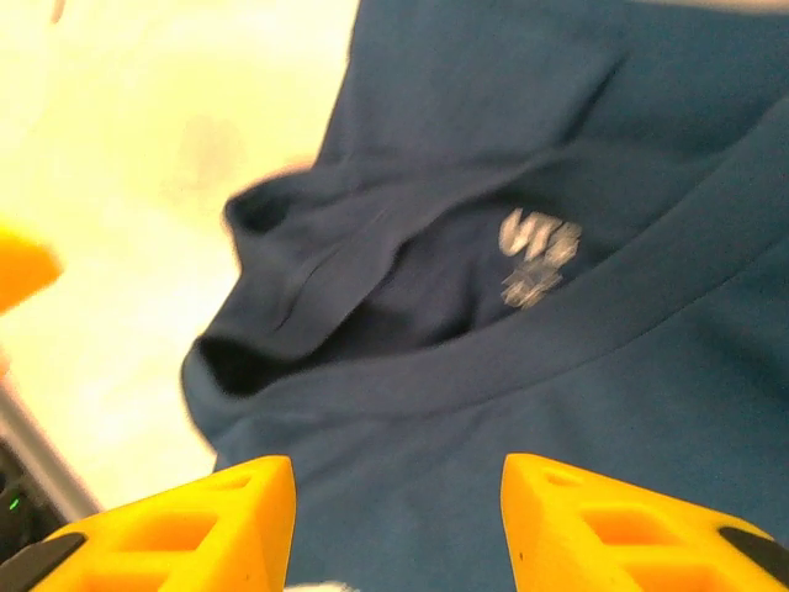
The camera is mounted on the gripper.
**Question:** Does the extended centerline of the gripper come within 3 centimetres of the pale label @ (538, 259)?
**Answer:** No

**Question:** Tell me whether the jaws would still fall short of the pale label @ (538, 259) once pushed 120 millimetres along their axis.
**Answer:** No

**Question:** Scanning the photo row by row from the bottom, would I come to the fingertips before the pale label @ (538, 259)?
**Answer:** Yes

